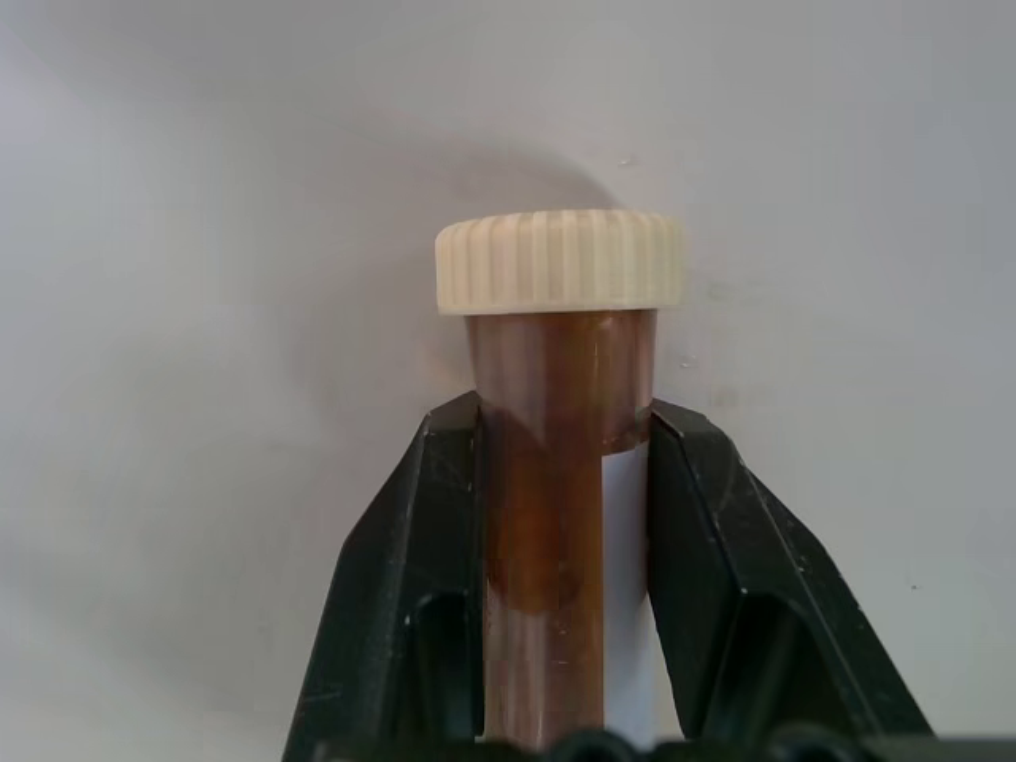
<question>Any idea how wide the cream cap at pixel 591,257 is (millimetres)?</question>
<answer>The cream cap at pixel 591,257: about 12 millimetres.</answer>
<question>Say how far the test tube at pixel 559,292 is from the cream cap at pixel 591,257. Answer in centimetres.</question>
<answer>About 0.5 centimetres apart.</answer>
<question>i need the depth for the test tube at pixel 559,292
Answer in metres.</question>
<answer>Approximately 0.073 metres.</answer>
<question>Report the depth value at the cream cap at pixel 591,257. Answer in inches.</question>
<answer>About 2.8 inches from the camera.</answer>
